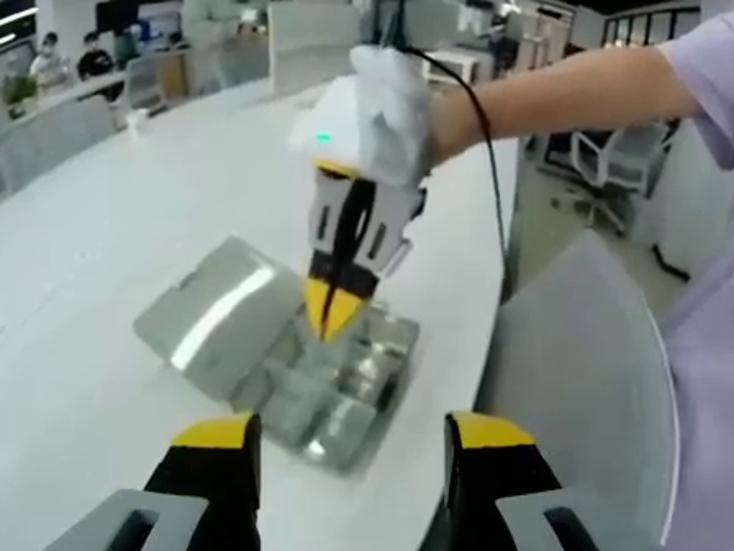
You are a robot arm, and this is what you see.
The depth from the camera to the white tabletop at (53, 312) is 35 cm.
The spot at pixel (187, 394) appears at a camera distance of 31 cm.
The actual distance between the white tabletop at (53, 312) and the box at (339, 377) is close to 43 cm.
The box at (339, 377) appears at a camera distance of 30 cm.
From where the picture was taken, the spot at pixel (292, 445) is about 28 cm away.
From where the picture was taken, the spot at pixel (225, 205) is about 57 cm away.
